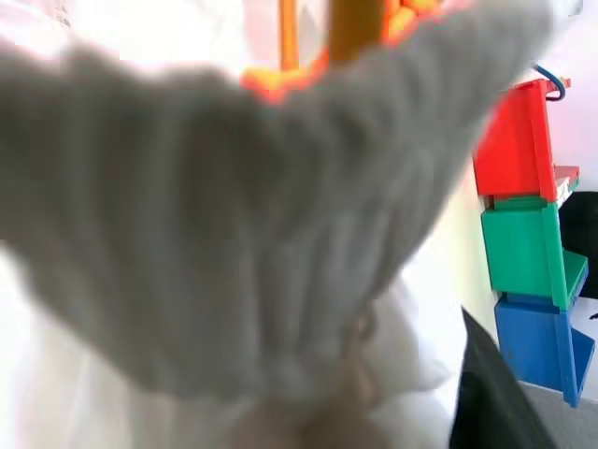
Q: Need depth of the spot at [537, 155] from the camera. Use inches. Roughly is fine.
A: 15 inches
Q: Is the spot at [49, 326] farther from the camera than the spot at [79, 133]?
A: yep
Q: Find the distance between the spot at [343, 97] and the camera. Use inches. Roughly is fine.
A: 4 inches
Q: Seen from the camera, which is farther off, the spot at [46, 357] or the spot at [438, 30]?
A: the spot at [46, 357]
